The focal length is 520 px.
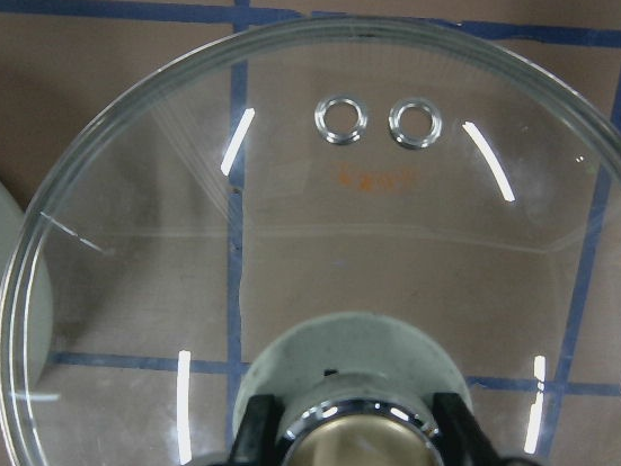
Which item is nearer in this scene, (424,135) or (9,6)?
(424,135)

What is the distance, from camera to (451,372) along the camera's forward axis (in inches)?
5.88

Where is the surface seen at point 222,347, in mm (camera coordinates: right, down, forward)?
(-60, 78, 360)

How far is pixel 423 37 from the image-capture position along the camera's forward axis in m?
0.172

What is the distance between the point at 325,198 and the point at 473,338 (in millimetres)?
148

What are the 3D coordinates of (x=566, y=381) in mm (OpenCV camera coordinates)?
(186, 108, 379)

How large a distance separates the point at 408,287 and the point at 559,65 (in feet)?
0.539

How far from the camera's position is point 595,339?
1.194 ft

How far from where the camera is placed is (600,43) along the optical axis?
31.1 centimetres

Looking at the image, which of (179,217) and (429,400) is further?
(179,217)

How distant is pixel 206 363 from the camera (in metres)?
0.361

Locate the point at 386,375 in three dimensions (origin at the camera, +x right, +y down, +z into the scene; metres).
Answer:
(0.020, 0.039, 0.142)

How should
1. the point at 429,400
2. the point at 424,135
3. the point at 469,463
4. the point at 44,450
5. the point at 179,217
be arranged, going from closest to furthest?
the point at 469,463 → the point at 429,400 → the point at 44,450 → the point at 424,135 → the point at 179,217

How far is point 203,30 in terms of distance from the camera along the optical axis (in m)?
0.314

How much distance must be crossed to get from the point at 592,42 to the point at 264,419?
0.298 meters

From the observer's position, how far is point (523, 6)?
1.005ft

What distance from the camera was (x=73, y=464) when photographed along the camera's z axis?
203 mm

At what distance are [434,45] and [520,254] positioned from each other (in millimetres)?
200

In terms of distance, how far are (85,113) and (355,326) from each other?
0.847 ft

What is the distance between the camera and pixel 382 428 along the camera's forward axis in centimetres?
12.2

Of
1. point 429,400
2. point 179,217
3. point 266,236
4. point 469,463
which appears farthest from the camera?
point 266,236

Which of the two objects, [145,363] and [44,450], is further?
[145,363]

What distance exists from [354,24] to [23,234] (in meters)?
0.131
